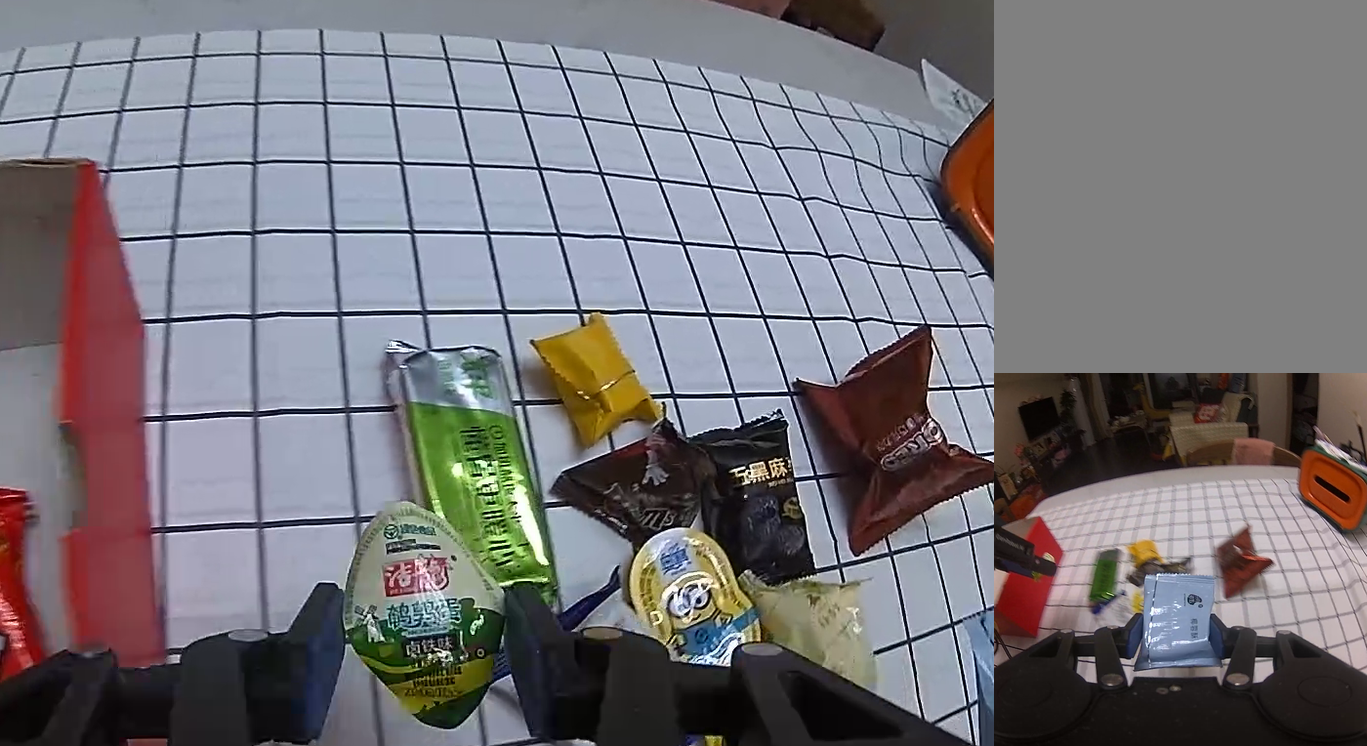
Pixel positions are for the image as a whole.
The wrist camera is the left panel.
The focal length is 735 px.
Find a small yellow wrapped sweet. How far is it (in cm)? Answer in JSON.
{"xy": [592, 378], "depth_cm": 30.2}
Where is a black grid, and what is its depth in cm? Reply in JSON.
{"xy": [627, 187], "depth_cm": 38.7}
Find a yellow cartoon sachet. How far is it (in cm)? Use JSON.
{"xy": [690, 597], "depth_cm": 27.7}
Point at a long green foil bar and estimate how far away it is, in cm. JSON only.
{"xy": [482, 460], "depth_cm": 28.0}
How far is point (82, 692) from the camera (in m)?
0.082
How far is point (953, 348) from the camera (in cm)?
39.6
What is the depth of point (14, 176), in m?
0.198
